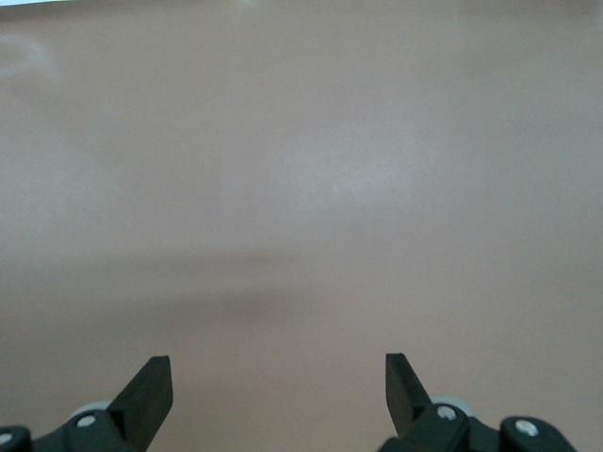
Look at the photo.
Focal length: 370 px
### Distance of point 178,415 from the lens in centimeters? Round it. Don't use digits.
sixty-six centimetres

### Estimate how far from the lens point 404,222 is. Measure in centimeters. Round it. Don't use digits.
sixty-four centimetres

### how far away is point 527,304 from the camera in this shot
Measure in centimeters. Round it. Don't use digits.
sixty-five centimetres

### Guess how far point 324,275 is from the lens. Measure in centimeters. Round it. Don't use digits.
sixty-five centimetres

### Checking: how far is point 421,319 from my camera right now in centimeters? Round it. Don't use digits.
sixty-five centimetres

### What depth does the camera see point 411,74 at in centimeters? Round it. Don't use digits.
sixty-three centimetres

### What's the range from the camera to point 434,362 in centimeters? Round it. Don't use digits.
sixty-five centimetres

### Not the pixel distance, the real one: how far is point 421,319 from point 178,415 in centimeters? Round it. Don't use digits.
forty-seven centimetres

